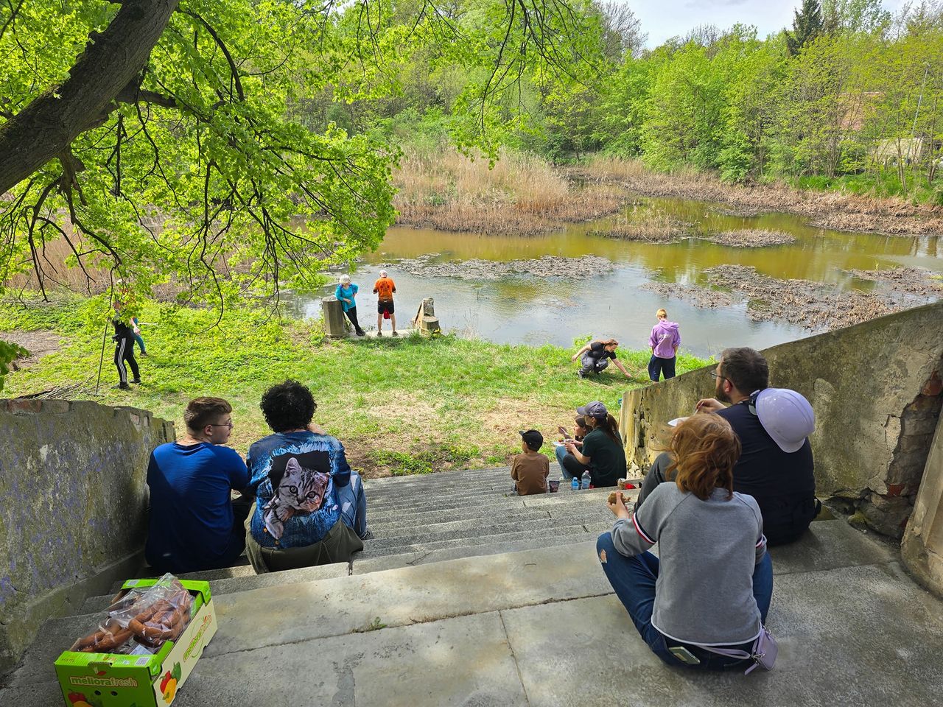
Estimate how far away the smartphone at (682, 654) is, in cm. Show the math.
Edge pixels: (673, 646), (697, 665)
Real size across the view ≈ 11.2 cm
Apparent size = √((697 - 673)² + (665 - 646)²) = 31 px
Focal length ≈ 570 px
Distance = focal length × real size / apparent size = 570 × 11.2 / 31 = 205.9 cm
